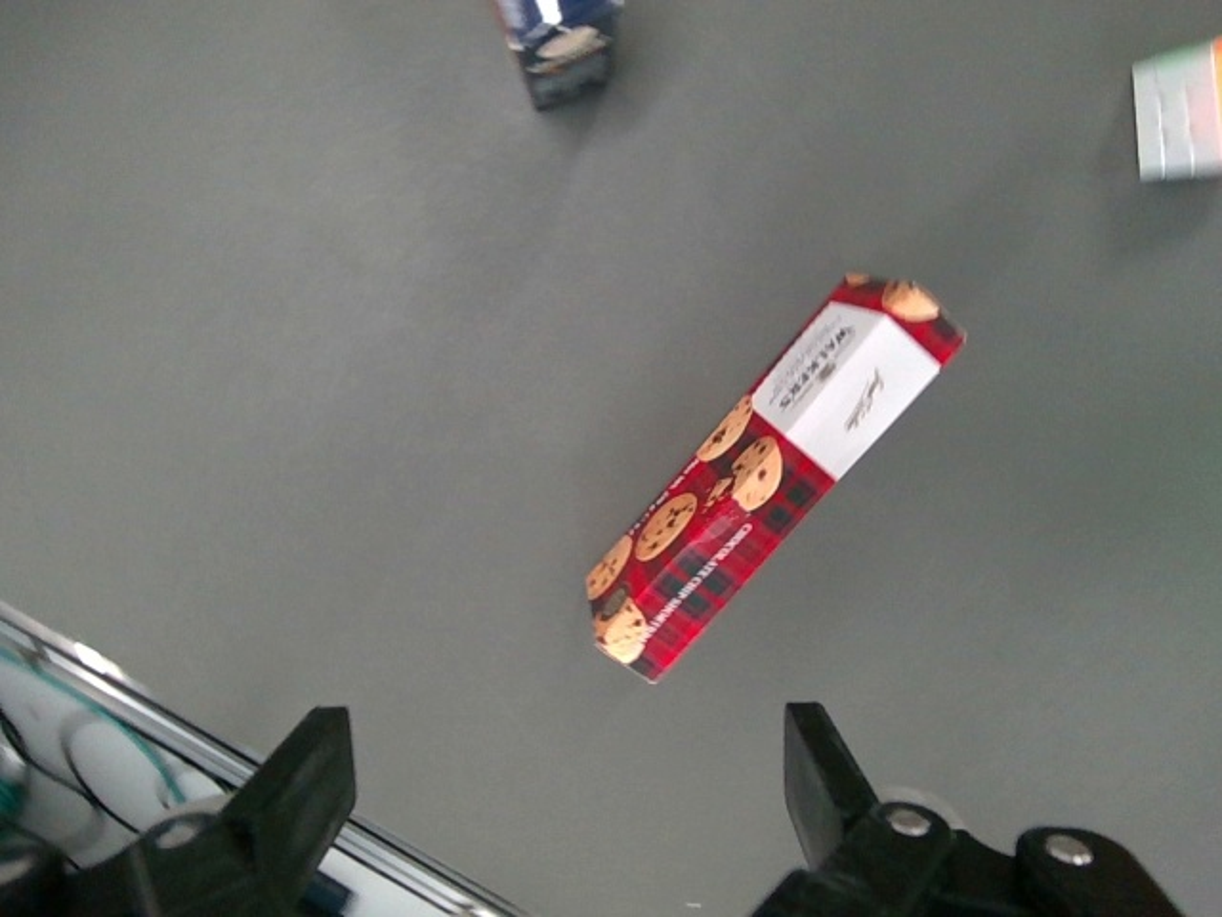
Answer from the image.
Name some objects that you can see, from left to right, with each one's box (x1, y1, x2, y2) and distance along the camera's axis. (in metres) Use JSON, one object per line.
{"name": "red cookie box", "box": [586, 275, 964, 682], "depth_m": 0.350}
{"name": "white box", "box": [1132, 38, 1222, 181], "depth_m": 0.383}

